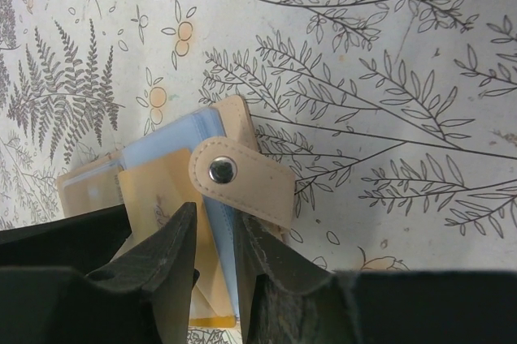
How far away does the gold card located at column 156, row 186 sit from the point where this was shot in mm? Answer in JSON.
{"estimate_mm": 175}
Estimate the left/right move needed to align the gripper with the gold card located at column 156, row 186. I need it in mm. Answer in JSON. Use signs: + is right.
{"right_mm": -29}
